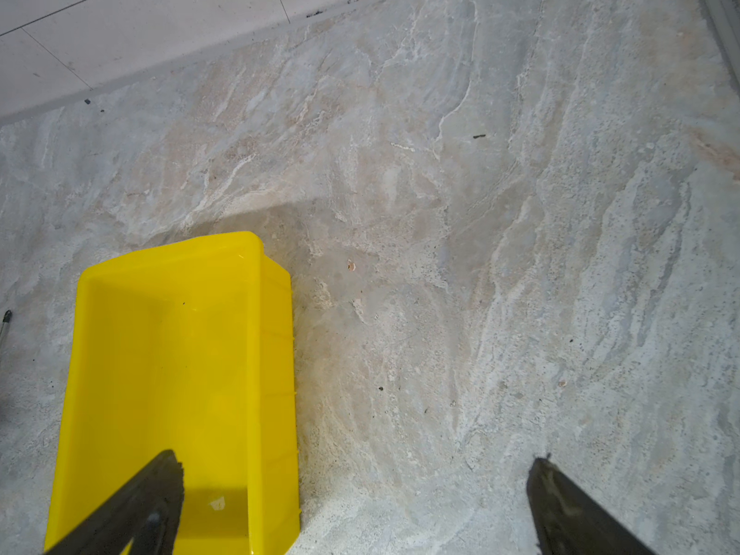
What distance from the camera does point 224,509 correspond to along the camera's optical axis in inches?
10.52

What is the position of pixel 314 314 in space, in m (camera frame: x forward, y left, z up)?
(0.298, 0.053, -0.034)

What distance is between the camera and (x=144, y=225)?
0.382 meters

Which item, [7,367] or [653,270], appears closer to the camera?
[653,270]

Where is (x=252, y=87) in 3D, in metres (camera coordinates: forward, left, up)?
(0.401, 0.147, 0.222)

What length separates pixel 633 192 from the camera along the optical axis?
25.9 centimetres

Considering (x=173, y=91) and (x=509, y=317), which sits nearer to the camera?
(x=509, y=317)

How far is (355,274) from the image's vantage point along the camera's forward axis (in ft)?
0.979

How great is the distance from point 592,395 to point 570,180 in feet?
0.551

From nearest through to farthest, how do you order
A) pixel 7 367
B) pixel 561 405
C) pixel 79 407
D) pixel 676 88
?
1. pixel 561 405
2. pixel 79 407
3. pixel 676 88
4. pixel 7 367

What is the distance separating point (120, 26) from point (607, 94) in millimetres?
539

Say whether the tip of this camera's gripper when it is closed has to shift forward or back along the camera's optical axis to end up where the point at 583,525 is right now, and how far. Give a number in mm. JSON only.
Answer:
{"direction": "back", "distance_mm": 19}

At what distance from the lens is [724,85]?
0.872 feet

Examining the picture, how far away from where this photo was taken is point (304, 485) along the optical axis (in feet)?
0.851

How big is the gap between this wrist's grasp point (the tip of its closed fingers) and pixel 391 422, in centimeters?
17.5

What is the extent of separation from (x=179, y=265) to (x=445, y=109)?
288mm

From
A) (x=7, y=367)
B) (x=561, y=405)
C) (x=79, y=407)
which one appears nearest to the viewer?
(x=561, y=405)

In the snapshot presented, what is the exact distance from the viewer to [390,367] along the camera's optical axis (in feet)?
0.878

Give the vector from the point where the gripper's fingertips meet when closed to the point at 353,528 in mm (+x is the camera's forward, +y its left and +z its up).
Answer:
(150, 13, -134)

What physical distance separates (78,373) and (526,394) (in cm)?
36.6

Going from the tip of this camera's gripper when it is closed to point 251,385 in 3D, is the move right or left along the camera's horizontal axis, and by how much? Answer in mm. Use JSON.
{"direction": "left", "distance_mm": 85}

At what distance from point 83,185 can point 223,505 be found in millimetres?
431

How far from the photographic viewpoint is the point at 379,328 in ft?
0.917

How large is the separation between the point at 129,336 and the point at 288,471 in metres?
0.201

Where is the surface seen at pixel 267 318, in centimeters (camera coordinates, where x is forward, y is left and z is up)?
(24.7, 8.2, -3.1)

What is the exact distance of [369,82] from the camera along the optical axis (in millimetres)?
357
